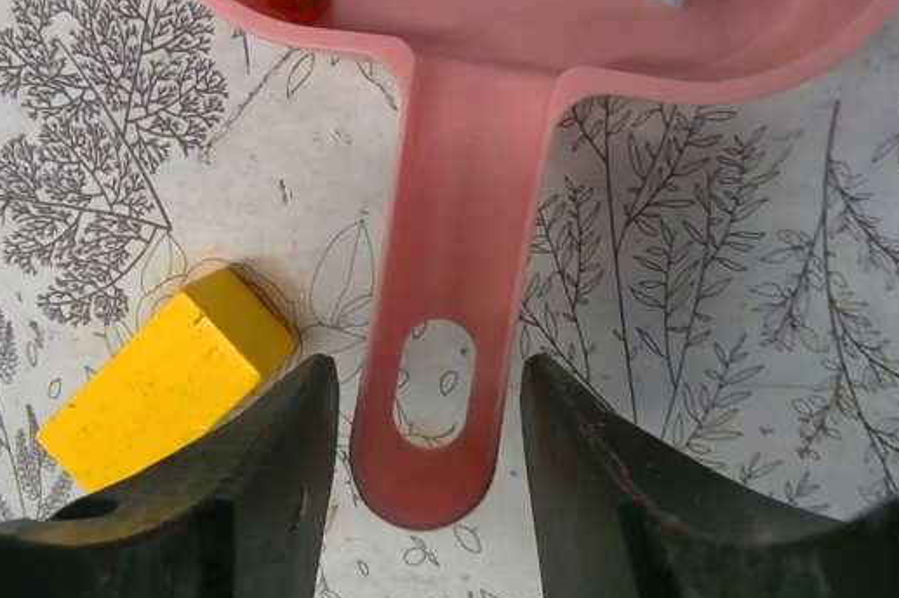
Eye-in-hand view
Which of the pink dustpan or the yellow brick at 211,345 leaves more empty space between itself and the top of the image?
the yellow brick
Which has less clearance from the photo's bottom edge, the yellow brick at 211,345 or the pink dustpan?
the yellow brick
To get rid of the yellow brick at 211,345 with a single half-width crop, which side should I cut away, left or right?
left
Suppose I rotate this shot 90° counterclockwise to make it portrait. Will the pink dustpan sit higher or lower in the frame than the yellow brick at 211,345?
higher
